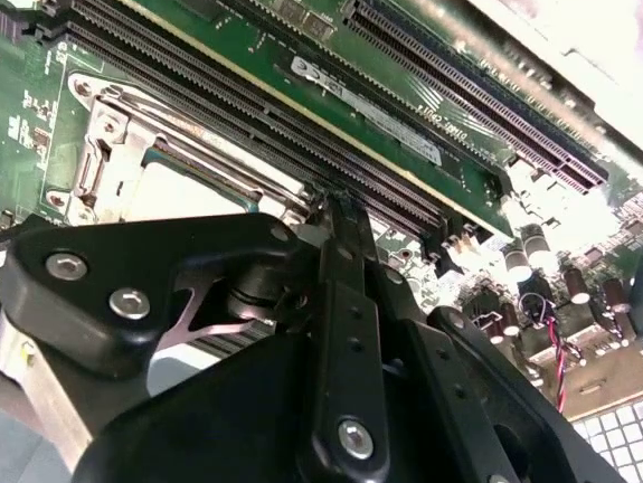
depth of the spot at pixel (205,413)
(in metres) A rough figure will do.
about 0.07 m
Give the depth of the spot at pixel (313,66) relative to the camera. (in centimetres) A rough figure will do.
about 12 cm
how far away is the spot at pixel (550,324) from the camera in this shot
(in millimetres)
about 160 mm
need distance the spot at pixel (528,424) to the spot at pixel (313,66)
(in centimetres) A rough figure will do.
about 10 cm
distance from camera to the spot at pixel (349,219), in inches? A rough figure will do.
about 5 in
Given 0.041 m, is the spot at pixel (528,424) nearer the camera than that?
nope
